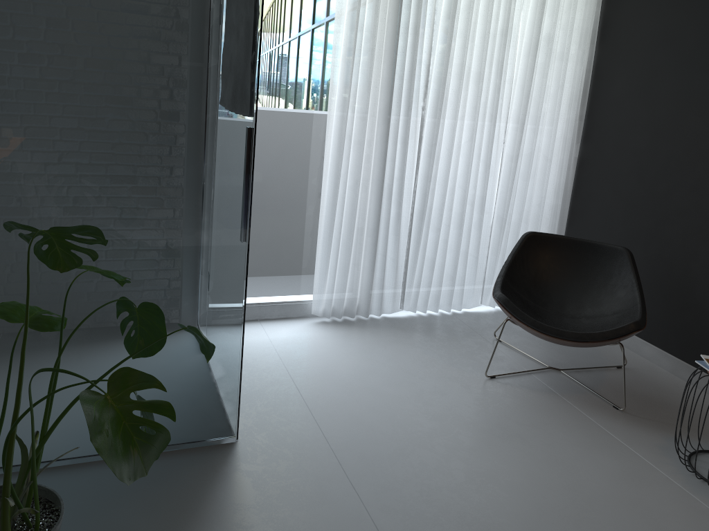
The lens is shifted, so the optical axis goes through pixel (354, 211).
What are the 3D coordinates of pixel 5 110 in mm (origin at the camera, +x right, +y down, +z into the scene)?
(-1095, -317, 1921)

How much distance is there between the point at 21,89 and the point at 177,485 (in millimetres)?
1456

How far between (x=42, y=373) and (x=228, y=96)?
1.18m

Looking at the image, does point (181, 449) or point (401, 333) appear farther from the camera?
point (401, 333)

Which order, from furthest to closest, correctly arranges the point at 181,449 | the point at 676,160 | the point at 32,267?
the point at 676,160 → the point at 181,449 → the point at 32,267

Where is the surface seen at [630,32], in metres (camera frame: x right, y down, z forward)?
(1.71, -1.11, 3.80)

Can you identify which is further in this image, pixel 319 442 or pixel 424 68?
pixel 424 68

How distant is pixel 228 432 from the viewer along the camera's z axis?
2466mm

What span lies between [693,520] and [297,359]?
1.87 metres

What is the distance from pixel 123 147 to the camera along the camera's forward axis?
6.80 feet

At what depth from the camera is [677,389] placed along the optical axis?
10.9ft

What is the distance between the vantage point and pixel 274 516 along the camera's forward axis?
6.86 feet

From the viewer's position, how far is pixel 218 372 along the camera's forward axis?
7.84ft

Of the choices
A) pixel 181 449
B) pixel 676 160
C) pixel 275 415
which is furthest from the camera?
pixel 676 160

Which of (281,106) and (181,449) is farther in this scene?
(281,106)

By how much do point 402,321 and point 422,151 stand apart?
1.09 m

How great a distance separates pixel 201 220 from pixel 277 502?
1.04 meters

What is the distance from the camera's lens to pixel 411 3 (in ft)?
11.5

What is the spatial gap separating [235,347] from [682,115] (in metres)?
2.77

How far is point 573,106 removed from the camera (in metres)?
4.07

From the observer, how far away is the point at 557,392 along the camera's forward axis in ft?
10.3

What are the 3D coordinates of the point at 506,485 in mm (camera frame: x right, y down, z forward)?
(589, 1064, 2372)

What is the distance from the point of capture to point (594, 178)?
4.08 m
